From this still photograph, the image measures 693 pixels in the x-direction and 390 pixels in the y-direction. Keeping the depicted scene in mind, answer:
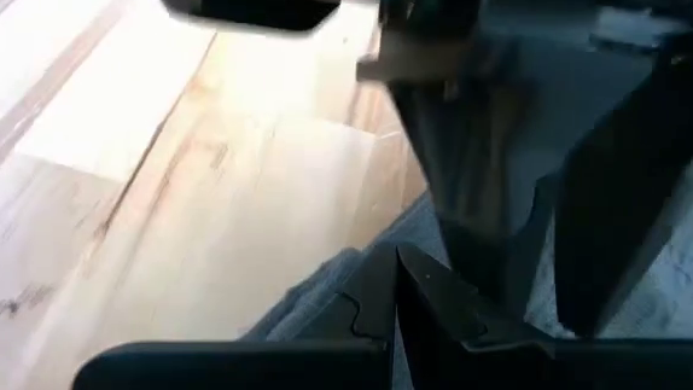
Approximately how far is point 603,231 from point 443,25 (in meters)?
0.081

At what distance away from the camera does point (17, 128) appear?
154 millimetres

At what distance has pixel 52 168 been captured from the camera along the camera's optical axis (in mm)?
150

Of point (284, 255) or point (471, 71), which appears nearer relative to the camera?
point (471, 71)

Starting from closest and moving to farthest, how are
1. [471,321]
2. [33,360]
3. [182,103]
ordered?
1. [471,321]
2. [33,360]
3. [182,103]

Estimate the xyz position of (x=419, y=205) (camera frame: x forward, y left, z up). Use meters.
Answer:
(0.166, -0.031, -0.005)

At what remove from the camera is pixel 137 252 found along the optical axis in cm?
14.2

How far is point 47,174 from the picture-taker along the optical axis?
0.148 meters

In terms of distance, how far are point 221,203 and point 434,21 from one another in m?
0.110

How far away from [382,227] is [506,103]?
9.4cm

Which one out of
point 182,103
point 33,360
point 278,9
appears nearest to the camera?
point 278,9

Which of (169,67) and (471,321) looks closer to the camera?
(471,321)

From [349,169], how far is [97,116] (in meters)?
0.105

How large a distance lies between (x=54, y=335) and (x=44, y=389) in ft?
0.051

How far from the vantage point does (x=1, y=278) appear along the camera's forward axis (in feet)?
0.430

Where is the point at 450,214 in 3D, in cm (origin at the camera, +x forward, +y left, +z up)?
(9.8, -2.7, -0.5)

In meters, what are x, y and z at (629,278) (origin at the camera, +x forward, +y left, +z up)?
(0.106, -0.080, -0.023)

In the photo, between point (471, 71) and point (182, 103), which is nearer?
point (471, 71)

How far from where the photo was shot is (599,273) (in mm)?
112

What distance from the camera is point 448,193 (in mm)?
97

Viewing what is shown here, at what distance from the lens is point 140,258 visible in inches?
5.54

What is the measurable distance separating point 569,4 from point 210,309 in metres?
0.133

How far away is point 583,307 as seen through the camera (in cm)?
11.6
